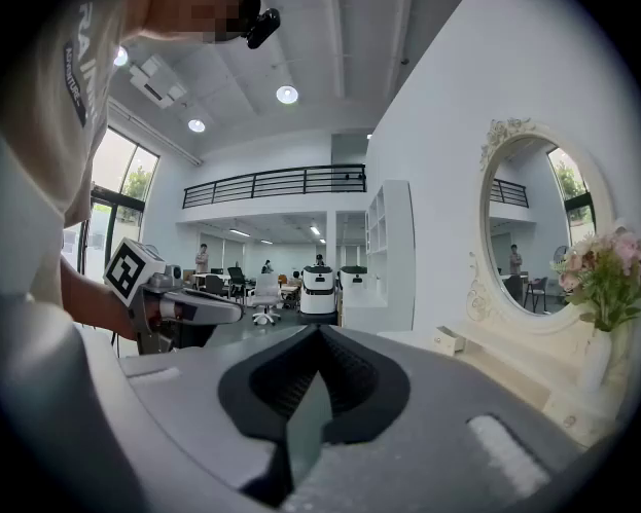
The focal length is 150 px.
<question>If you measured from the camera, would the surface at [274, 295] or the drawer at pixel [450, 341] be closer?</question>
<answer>drawer at pixel [450, 341]</answer>
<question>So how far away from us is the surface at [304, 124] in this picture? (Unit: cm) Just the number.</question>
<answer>353.6</answer>
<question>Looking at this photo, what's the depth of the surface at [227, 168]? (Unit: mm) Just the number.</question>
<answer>3962</answer>
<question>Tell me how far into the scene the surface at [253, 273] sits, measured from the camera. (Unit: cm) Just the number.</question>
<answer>600.7</answer>
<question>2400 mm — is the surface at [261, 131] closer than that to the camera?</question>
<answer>no</answer>
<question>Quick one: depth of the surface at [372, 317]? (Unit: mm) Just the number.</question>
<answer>1240</answer>
